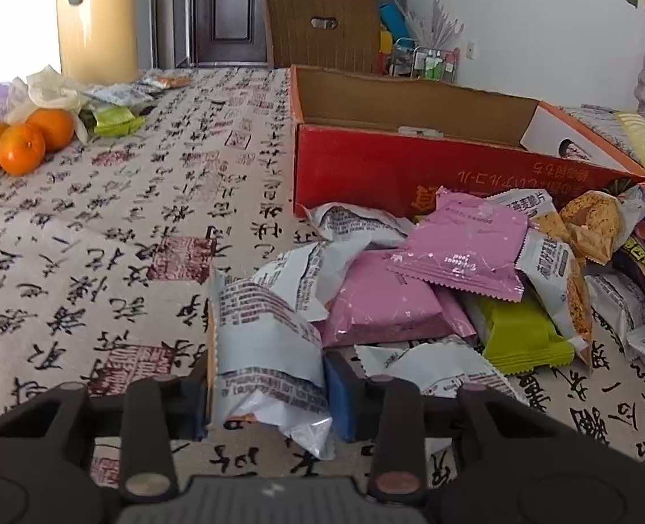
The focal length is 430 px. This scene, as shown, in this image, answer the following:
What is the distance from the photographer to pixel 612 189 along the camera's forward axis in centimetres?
30.8

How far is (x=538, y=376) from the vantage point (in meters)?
0.21

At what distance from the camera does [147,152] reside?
0.39m

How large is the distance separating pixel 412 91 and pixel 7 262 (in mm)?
447

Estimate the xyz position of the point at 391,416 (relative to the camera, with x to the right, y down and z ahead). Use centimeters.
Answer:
(1.5, 3.2, 8.5)

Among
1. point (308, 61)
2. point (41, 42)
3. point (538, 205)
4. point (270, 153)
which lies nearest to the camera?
point (538, 205)

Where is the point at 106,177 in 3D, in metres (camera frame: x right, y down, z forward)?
(-0.190, -0.075, 0.339)

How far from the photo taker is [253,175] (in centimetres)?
36.2

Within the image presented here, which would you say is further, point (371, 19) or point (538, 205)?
point (371, 19)

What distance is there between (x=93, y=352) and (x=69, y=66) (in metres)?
0.60

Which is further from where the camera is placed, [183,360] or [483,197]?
[483,197]

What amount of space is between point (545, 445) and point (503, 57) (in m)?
1.94

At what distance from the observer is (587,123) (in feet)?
2.39

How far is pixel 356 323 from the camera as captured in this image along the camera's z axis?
0.661ft

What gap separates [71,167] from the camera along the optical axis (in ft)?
1.16

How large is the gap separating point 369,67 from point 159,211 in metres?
1.20

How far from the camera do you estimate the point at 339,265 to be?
0.22 meters

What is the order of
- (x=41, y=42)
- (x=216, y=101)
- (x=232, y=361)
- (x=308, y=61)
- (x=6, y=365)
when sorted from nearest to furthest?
(x=232, y=361) → (x=6, y=365) → (x=216, y=101) → (x=308, y=61) → (x=41, y=42)

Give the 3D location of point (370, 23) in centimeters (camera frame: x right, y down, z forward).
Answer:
(17.5, -77.5, 124.0)

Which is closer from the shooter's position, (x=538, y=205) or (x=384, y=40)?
(x=538, y=205)

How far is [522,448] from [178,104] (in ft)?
1.89

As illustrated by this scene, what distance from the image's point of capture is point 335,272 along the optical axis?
21.8 cm

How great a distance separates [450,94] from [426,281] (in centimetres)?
33.9
